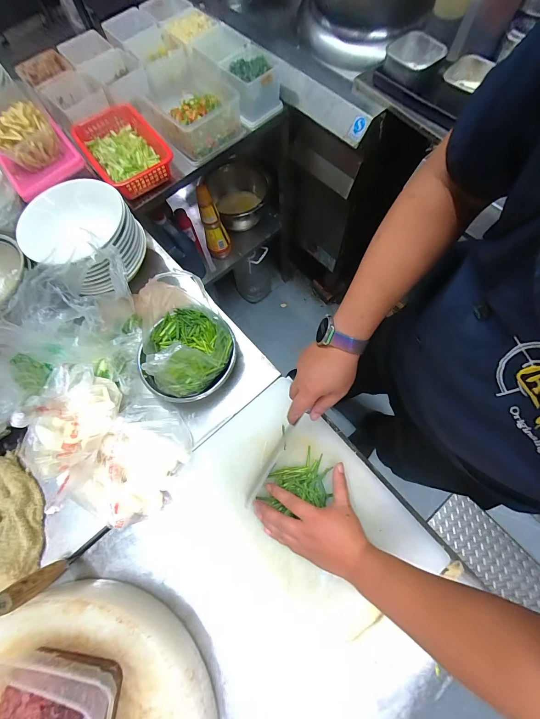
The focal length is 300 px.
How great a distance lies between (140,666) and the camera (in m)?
0.392

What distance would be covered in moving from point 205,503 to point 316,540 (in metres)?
0.196

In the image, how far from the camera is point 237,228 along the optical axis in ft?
3.681

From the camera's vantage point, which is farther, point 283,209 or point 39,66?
point 283,209

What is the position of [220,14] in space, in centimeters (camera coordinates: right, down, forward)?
(-12.9, -89.2, 78.7)

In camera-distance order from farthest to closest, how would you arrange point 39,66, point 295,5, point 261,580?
point 295,5, point 39,66, point 261,580

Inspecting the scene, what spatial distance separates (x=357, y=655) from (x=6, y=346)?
660mm

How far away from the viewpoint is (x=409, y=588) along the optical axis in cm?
34.3

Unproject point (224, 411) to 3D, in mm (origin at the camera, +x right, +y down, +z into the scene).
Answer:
(-86, 99, 576)

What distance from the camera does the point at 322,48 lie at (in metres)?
0.818

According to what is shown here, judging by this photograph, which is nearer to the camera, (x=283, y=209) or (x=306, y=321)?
(x=283, y=209)

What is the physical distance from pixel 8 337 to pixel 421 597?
57.3cm

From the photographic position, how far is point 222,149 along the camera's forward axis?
29.65 inches

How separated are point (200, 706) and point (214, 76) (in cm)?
118.7

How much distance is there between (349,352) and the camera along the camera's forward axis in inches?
16.67

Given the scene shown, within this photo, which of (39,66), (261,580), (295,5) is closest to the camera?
(261,580)

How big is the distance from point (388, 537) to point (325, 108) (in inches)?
36.64

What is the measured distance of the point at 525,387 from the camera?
0.258 m

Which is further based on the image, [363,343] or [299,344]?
[299,344]

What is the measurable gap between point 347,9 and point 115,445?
1.123 meters

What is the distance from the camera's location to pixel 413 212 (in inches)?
13.55

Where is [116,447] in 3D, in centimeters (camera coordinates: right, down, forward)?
(-25.3, 14.6, 50.2)

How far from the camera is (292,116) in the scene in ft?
2.687
